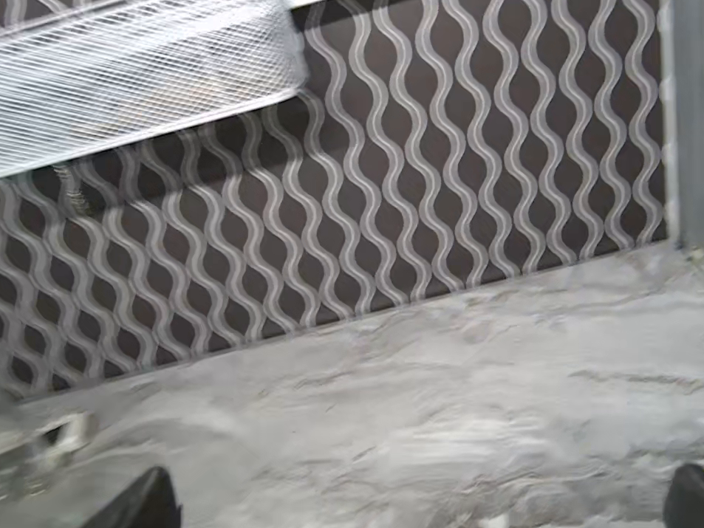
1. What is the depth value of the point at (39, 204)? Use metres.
0.710 metres
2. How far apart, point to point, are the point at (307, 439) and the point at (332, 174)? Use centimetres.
30.0 centimetres
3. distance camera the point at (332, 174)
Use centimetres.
65.6 centimetres
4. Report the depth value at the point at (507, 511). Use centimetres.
40.3 centimetres
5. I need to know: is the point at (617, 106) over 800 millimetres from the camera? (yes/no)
no
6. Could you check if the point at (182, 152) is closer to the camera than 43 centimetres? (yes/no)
no
